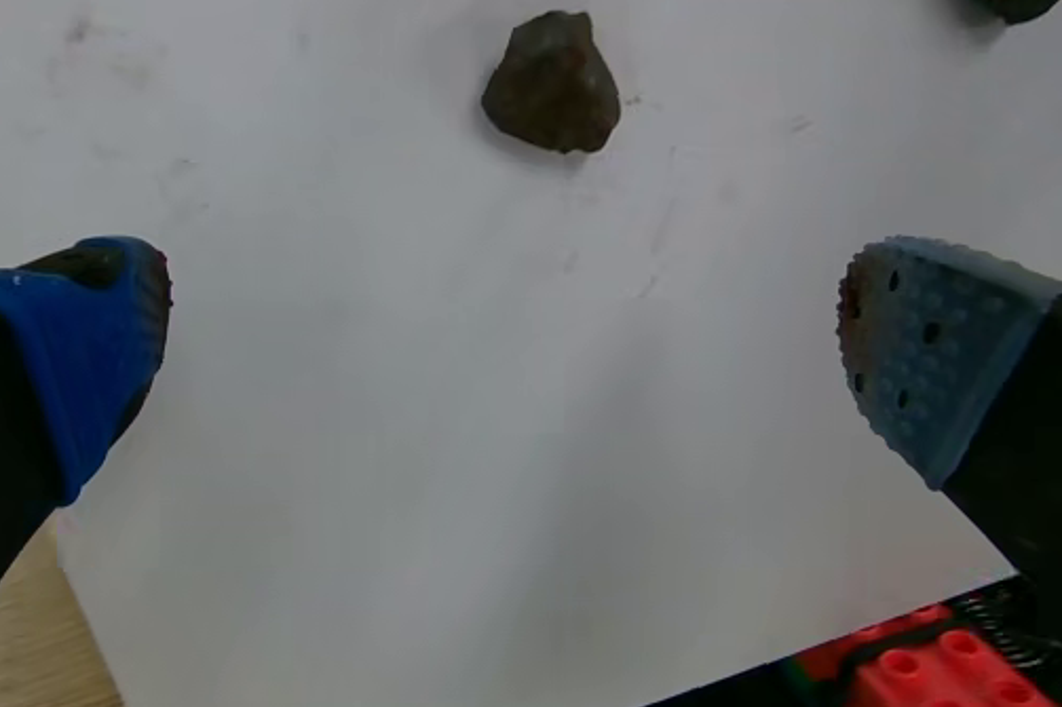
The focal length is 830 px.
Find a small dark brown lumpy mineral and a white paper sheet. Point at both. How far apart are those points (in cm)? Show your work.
Small dark brown lumpy mineral: at (552, 96), depth ≈ 15.2 cm
White paper sheet: at (501, 452), depth ≈ 18.8 cm
Difference in the image plane ≈ 7.3 cm
Depth difference = 18.8 - 15.2 = 3.6 cm
Straight-line distance = √(difference in the image plane² + depth difference²) = √(7.3² + 3.6²) = 8.1 cm
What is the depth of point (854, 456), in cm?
20.3
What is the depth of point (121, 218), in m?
0.163
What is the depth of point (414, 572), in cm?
19.2
